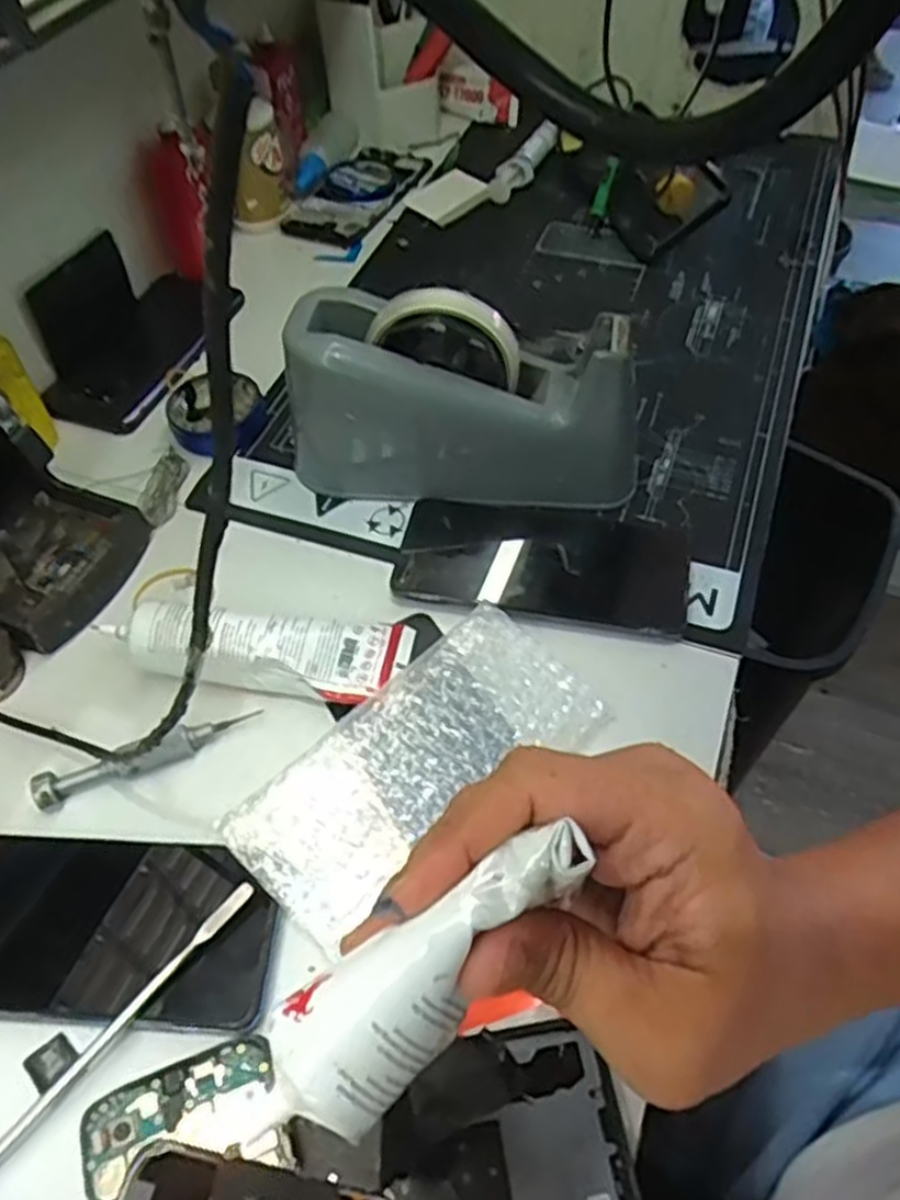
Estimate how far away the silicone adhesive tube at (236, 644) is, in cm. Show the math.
Edges: (98, 631), (408, 663)
True size across the view ≈ 16.0 cm
Apparent size = sqrt((408 - 98)^2 + (663 - 631)^2) = 312 px
Focal length ≈ 850 px
Depth = focal length * true size / apparent size = 850 * 16.0 / 312 = 43.6 cm
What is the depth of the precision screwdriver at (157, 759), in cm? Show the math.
Edges: (30, 794), (260, 713)
True size across the view ≈ 11.8 cm
Apparent size = sqrt((260 - 30)^2 + (794 - 713)^2) = 244 px
Depth = focal length * true size / apparent size = 850 * 11.8 / 244 = 41.1 cm
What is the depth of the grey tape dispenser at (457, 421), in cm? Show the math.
Edges: (288, 391), (635, 408)
True size across the view ≈ 20.0 cm
Apparent size = sqrt((635 - 288)^2 + (408 - 391)^2) = 347 px
Depth = focal length * true size / apparent size = 850 * 20.0 / 347 = 49.0 cm
